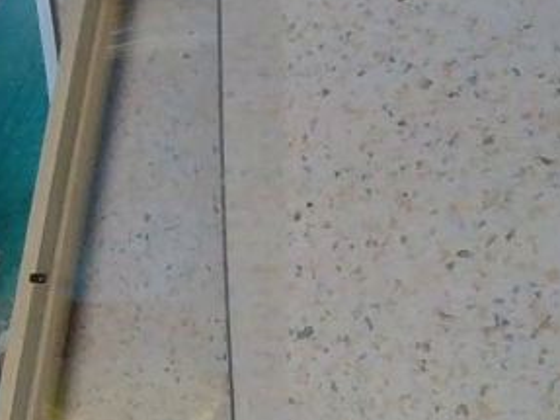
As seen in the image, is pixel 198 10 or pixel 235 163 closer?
pixel 235 163

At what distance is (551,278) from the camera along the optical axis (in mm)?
185

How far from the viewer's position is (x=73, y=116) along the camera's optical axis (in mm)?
364

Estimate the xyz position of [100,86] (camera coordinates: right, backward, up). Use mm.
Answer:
(-88, -368, 60)

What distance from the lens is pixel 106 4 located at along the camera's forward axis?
0.372 m

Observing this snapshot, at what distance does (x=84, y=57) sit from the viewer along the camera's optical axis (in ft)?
1.208

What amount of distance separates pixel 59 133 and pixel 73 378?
11.5 cm

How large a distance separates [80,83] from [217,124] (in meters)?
0.106

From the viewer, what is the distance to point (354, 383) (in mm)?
223

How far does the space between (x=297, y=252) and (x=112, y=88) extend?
160mm

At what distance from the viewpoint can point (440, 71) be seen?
0.220 metres

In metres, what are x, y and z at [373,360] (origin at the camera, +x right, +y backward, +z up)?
(0.026, -0.220, -0.043)

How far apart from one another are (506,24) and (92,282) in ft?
0.721

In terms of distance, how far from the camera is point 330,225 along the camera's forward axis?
0.242 metres

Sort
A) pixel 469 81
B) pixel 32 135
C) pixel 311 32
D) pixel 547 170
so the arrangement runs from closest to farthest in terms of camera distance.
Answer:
pixel 547 170 → pixel 469 81 → pixel 311 32 → pixel 32 135

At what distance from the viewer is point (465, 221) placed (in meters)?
0.205

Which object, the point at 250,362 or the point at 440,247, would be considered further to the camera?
the point at 250,362

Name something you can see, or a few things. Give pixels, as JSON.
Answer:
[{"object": "thin clear sheet", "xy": [225, 124]}]
